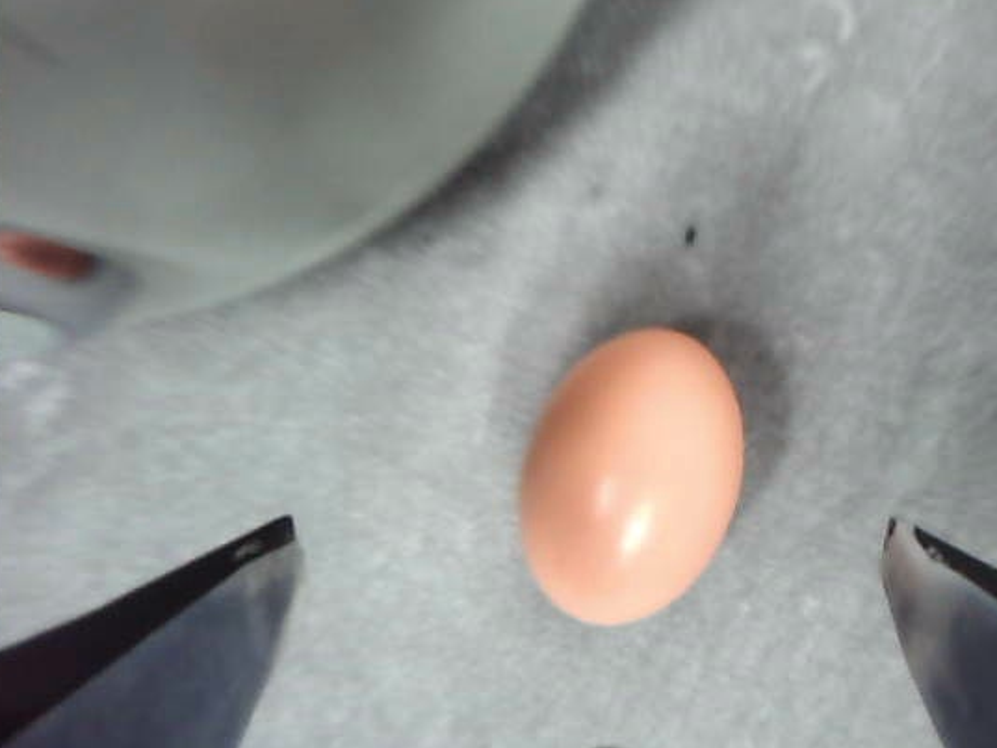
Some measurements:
The egg near (635, 470) has a depth from the camera of 0.159 metres.
In reality, the egg near (635, 470) is 0.044 metres wide.
